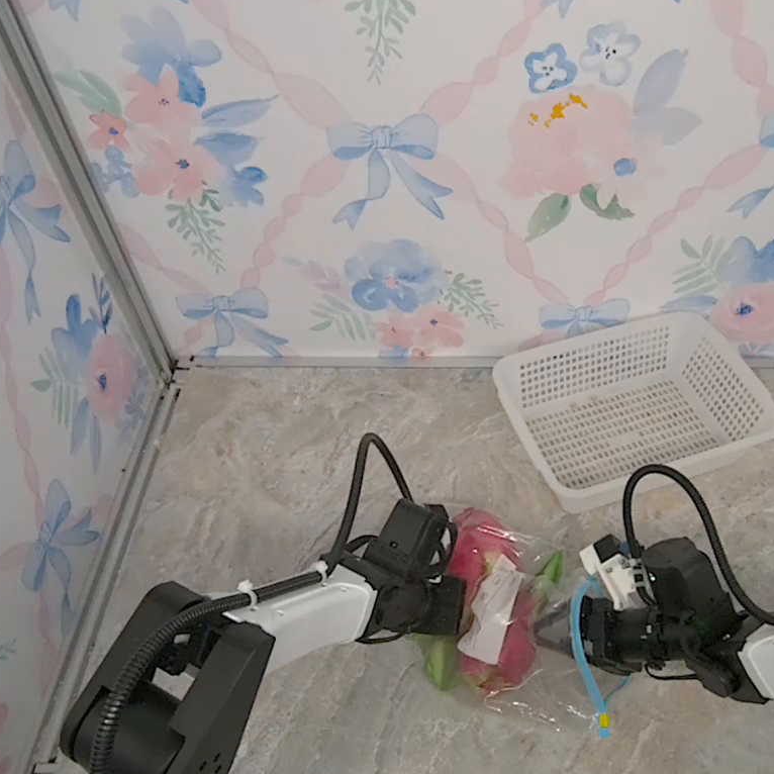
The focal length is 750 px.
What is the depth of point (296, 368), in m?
1.215
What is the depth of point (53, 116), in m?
0.909
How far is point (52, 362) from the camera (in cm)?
95.8
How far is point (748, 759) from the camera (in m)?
0.844
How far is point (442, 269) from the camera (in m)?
1.132
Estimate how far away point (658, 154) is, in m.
0.988
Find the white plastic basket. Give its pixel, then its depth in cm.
(622, 413), 115.6 cm
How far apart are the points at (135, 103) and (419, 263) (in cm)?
41.4
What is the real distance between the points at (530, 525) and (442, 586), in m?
0.220
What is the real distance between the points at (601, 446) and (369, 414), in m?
0.356
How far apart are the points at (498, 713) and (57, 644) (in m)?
0.581
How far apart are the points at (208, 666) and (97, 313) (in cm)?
78.0
